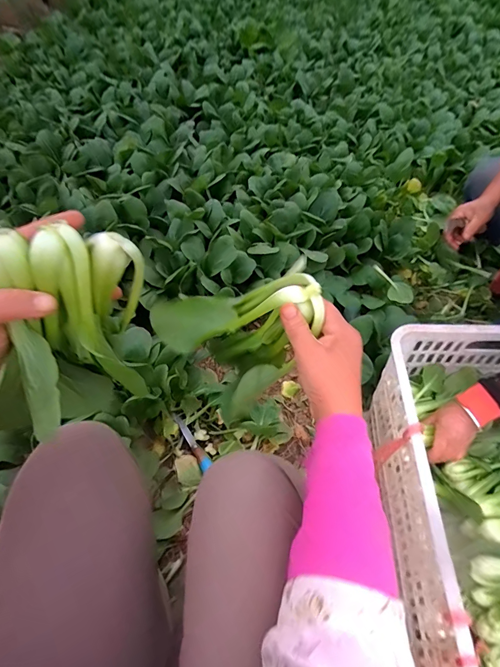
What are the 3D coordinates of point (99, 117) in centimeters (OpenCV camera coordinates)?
(-51.5, -73.8, 124.0)

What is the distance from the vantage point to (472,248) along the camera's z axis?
1135 mm

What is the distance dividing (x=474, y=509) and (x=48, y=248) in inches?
28.06

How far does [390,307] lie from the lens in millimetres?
975

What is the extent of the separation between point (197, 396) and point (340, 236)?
620 millimetres

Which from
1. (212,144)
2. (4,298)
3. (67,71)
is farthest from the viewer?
(67,71)

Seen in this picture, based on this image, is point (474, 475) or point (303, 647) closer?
point (303, 647)

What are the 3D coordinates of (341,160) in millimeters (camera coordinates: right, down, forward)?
(320, -609, 1273)

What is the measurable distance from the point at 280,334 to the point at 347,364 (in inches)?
3.20

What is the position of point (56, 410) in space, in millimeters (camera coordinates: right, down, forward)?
(-143, 57, 268)

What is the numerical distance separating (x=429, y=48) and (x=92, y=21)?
164.1 centimetres

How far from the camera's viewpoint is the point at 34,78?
1392 mm

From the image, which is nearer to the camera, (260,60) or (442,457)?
(442,457)

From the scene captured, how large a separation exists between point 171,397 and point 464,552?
57.8 centimetres

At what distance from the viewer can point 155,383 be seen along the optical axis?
753 millimetres

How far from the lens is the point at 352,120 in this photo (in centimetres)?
141.3

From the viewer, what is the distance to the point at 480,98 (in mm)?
1544

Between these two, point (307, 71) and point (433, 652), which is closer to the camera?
point (433, 652)

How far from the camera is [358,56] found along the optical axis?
5.982ft

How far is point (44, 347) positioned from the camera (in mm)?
261

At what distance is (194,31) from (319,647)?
2.42 m

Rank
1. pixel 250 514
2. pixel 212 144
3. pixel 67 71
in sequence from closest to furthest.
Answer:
pixel 250 514
pixel 212 144
pixel 67 71

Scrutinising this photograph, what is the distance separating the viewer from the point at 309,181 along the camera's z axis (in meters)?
1.12
